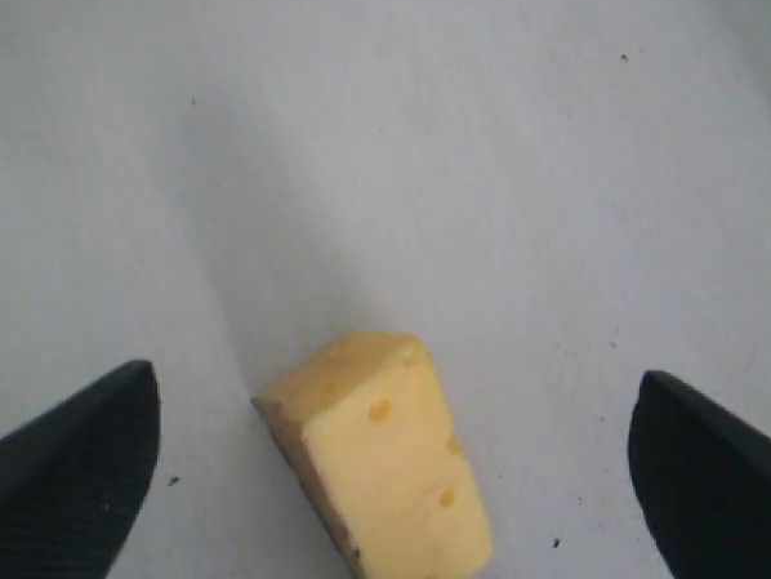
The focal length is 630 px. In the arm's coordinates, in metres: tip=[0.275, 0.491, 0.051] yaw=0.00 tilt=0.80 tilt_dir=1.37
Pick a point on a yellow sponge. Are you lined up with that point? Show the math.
Yellow sponge: at (383, 472)
Spot straight below the gripper: (393, 422)
Offset right in the picture ≈ -0.002 m
Offset up in the picture ≈ -0.010 m
Picture right, in the arm's axes = (cos(yaw), sin(yaw)) = (cos(0.00), sin(0.00)) = (1.000, 0.000)
Picture up, in the arm's axes = (-sin(yaw), cos(yaw)) = (0.000, 1.000)
Move = offset right * picture right + offset up * picture up = -0.002 * (1.000, 0.000) + (-0.010) * (0.000, 1.000) = (-0.002, -0.010) m
Goal = tip + move = (0.275, 0.491) + (-0.002, -0.010) = (0.273, 0.481) m
Distance to move = sqrt((-0.002)^2 + (-0.010)^2) = 0.010 m
Lined up (within 0.02 m)? 0.010 < 0.02, so yes
